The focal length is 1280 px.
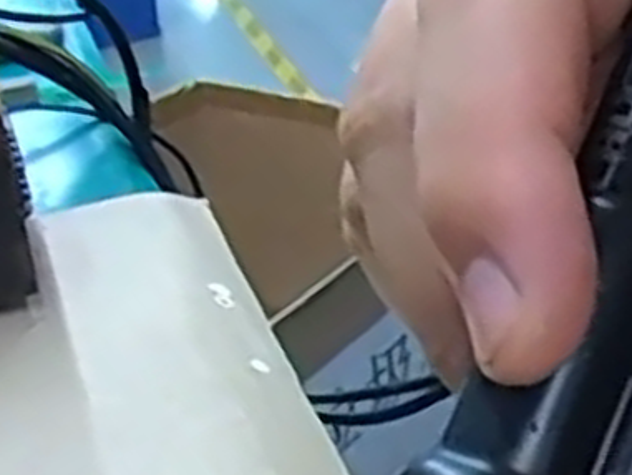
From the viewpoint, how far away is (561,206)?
143mm

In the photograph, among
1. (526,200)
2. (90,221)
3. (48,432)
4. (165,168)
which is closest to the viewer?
(526,200)

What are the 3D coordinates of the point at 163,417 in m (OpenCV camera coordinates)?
(-0.041, 0.049, 0.345)

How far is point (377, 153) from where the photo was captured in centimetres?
17.2

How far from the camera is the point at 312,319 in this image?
1092 millimetres

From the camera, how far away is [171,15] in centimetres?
283.0

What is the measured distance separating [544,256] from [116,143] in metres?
0.385

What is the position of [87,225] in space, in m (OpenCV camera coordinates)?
(-0.080, -0.004, 0.442)

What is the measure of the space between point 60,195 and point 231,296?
4.76 inches

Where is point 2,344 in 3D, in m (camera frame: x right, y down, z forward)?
(-0.096, 0.033, 0.385)

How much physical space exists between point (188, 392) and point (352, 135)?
193 mm

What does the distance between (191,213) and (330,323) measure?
65.7cm

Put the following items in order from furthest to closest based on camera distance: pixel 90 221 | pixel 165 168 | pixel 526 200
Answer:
pixel 165 168, pixel 90 221, pixel 526 200

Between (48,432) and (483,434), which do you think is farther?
(48,432)

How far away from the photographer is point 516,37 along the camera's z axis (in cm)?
15.1

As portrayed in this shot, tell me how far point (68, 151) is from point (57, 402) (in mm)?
178

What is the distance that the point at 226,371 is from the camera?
36.8cm

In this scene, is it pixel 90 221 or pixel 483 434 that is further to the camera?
pixel 90 221

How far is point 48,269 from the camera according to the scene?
414mm

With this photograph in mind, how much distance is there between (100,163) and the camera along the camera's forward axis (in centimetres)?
50.2

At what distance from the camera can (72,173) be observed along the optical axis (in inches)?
19.79
